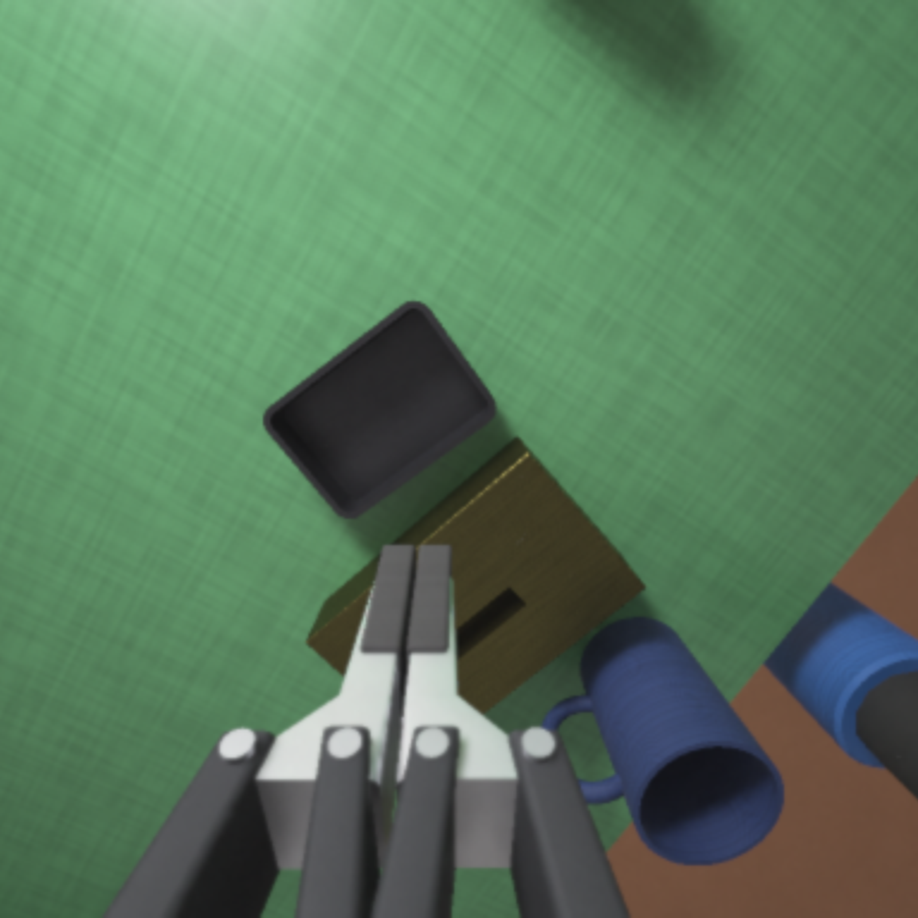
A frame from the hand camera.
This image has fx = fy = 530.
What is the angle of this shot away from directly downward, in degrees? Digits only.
14
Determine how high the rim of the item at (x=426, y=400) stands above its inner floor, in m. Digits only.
0.023
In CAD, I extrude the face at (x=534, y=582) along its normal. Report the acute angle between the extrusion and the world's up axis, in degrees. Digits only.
0
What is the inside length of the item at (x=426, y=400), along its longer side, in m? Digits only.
0.099
